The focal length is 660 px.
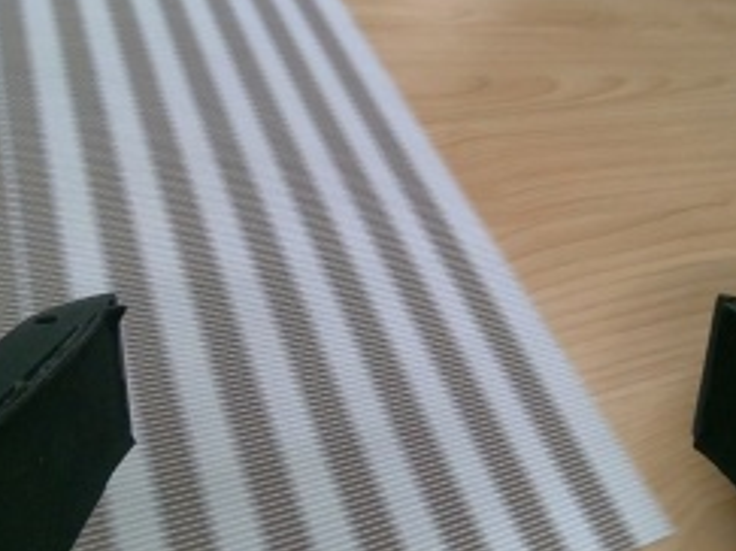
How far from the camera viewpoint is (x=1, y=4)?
265mm

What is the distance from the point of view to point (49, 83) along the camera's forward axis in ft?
0.798

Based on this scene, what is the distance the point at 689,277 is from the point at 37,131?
25.7 cm

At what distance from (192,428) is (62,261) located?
0.067m

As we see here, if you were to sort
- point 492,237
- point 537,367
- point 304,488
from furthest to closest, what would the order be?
point 492,237
point 537,367
point 304,488

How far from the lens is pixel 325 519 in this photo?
169 mm

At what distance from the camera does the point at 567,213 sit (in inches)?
10.96

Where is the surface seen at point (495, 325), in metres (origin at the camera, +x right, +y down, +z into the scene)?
(0.044, 0.017, 0.227)

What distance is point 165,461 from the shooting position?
0.167 m

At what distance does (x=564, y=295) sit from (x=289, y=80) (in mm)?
146

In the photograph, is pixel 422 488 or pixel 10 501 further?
pixel 422 488

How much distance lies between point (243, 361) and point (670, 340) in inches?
6.26

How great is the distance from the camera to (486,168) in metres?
0.283

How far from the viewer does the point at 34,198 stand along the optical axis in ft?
0.683

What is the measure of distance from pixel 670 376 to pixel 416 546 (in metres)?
0.120

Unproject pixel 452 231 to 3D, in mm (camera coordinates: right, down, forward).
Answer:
(32, -17, 251)

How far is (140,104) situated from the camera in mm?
249

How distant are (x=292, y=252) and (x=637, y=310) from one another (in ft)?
0.437

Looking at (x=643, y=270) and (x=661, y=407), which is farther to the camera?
(x=643, y=270)

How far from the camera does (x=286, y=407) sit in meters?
0.186

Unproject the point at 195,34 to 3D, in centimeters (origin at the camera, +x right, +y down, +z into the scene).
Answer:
(-7.5, -10.5, 28.7)

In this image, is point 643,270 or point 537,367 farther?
point 643,270

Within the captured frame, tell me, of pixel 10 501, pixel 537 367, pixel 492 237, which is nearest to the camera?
pixel 10 501
